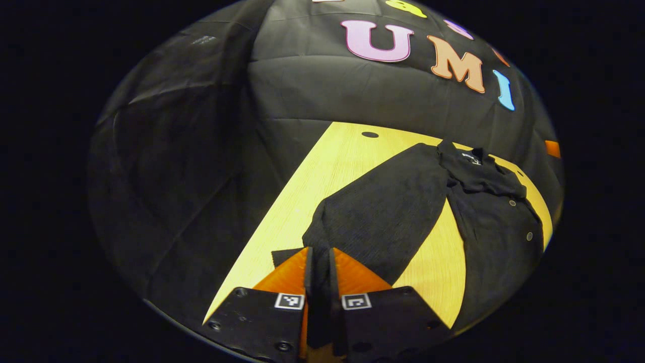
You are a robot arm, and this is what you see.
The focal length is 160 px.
### Depth check: which is nearer the camera, point column 306, row 286 or point column 418, row 210?
A) point column 306, row 286 B) point column 418, row 210
A)

### What's the depth to point column 216, row 117?
A) 39.6 cm B) 21.7 cm
A)

### Which has more distance from the camera: point column 333, row 171 or point column 255, row 151?
A) point column 255, row 151 B) point column 333, row 171
A)

### How far away from the viewer does point column 280, row 140 sit?
A) 22.1 cm B) 73.6 cm C) 134.2 cm D) 40.4 cm
B)

